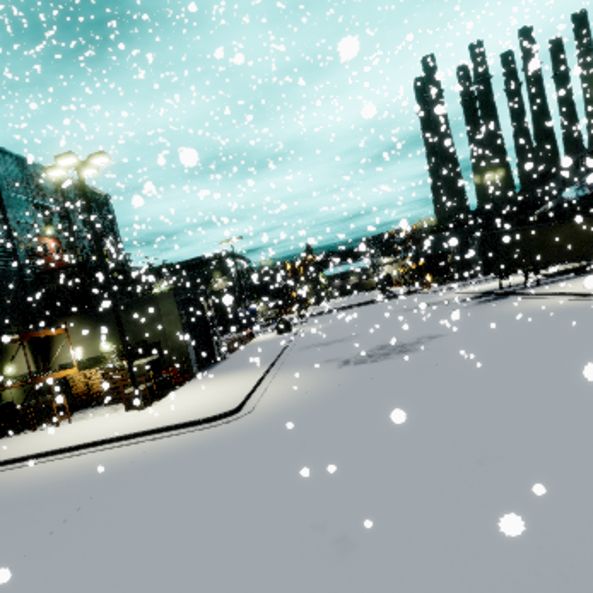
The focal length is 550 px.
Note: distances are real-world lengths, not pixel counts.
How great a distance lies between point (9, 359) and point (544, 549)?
26.7 metres

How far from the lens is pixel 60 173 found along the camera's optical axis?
21.3m

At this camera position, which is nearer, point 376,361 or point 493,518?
point 493,518

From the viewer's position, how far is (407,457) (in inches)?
374

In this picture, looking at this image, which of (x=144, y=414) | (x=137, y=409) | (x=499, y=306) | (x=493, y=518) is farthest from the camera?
(x=499, y=306)

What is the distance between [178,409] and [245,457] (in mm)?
8032

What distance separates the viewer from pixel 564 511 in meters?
6.37

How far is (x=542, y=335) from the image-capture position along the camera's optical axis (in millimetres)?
19246

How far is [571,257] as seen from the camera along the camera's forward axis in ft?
122

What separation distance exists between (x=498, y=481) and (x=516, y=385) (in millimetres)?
5861

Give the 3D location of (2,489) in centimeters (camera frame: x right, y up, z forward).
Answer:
(-792, -523, 1363)

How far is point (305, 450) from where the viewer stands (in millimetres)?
11296

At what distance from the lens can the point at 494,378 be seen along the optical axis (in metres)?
14.3

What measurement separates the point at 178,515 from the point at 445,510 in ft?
14.7

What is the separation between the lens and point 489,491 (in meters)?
7.36

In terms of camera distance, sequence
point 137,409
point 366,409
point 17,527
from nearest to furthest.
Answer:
1. point 17,527
2. point 366,409
3. point 137,409

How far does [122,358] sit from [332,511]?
23.9 meters

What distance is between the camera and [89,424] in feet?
66.4

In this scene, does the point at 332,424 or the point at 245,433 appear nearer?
the point at 332,424

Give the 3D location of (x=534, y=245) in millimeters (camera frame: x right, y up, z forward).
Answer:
(15236, 2964, 37369)

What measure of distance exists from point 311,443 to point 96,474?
18.8 ft

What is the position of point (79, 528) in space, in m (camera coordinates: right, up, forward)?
(-3.95, -4.25, 9.23)

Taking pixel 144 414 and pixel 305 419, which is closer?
pixel 305 419
